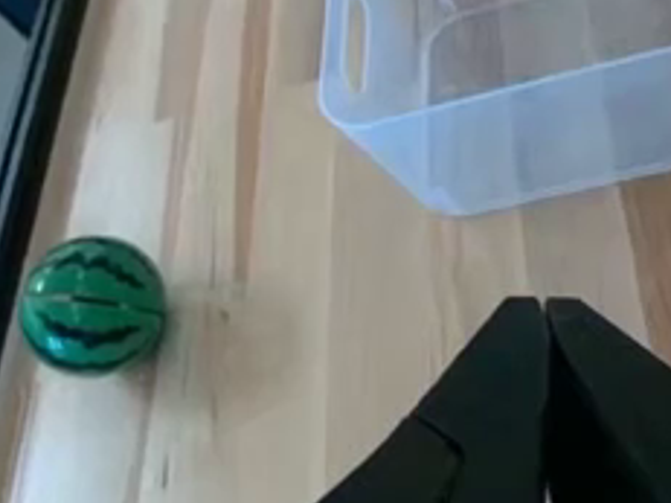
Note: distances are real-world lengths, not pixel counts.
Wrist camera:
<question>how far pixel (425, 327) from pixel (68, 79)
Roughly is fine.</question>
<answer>0.32 m</answer>
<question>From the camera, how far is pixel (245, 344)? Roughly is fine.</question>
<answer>0.43 m</answer>
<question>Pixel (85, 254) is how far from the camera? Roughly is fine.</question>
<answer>0.43 m</answer>
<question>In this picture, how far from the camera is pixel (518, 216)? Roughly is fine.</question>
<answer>0.40 m</answer>
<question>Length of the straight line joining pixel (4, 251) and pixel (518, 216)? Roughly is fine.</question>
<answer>0.28 m</answer>
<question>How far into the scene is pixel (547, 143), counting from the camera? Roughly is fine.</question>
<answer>0.36 m</answer>
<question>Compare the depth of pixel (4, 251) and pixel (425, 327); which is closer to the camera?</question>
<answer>pixel (425, 327)</answer>
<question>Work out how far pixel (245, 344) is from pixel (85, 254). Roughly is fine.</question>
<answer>0.08 m</answer>
